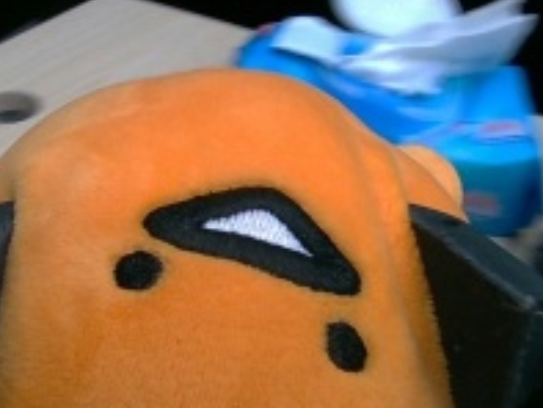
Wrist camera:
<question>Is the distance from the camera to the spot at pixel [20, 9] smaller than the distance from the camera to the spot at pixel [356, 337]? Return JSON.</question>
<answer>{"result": false}</answer>
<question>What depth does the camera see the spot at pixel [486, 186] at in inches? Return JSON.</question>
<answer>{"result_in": 15.0}</answer>
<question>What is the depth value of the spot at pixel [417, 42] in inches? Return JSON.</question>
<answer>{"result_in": 16.0}</answer>
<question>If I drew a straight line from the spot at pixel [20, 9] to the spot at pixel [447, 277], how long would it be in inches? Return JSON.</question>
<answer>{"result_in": 52.3}</answer>
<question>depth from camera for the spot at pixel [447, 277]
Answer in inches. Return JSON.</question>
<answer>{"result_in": 3.4}</answer>
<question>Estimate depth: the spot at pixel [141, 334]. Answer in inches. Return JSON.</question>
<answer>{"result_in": 2.8}</answer>
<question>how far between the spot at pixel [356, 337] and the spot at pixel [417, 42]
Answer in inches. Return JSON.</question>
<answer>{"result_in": 14.2}</answer>
